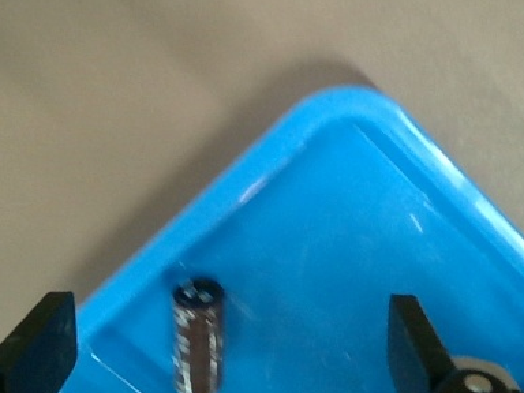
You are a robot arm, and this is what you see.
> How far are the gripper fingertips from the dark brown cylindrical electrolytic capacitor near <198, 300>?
5.3 inches
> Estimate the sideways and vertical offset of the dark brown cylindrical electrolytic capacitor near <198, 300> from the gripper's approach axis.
1.0 inches left and 1.8 inches down
